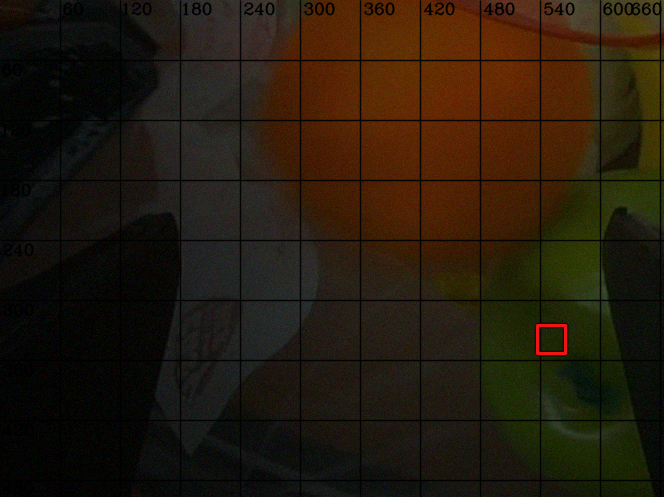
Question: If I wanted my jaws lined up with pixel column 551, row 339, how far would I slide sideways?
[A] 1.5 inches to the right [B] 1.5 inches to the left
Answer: [A] 1.5 inches to the right

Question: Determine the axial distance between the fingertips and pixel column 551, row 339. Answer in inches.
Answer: 0.2 inches

